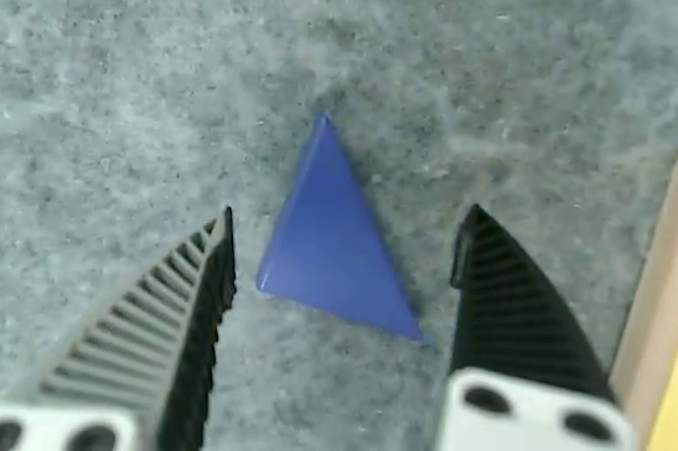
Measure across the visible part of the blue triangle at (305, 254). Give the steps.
Actual size ≈ 3.3 cm
Edges: (258, 274), (374, 226)
Size in the image = √((374 - 258)² + (274 - 226)²) = 126 px
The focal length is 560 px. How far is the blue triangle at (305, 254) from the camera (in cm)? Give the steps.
Distance = focal length · actual size / size in the image = 560 · 3.3 / 126 = 14.7 cm
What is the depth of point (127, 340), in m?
0.09
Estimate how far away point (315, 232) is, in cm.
14.5
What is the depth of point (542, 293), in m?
0.10
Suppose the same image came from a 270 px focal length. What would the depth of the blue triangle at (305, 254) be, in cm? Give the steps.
Distance = focal length · actual size / size in the image = 270 · 3.3 / 126 = 7.1 cm
